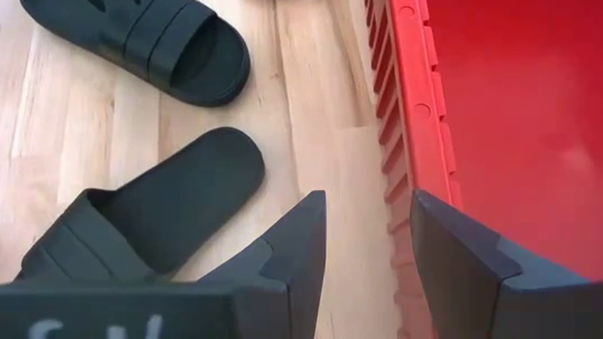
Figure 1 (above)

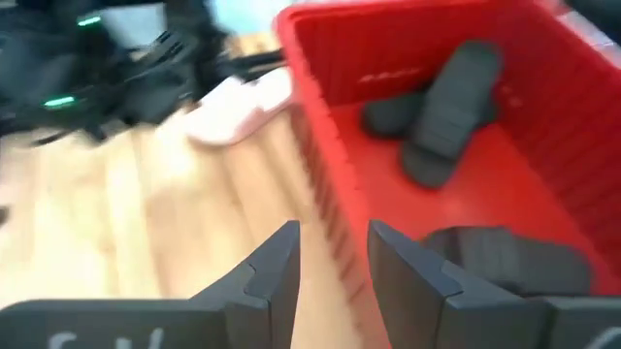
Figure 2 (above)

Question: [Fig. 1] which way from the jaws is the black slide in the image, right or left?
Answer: Left

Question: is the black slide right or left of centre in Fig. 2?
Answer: Right

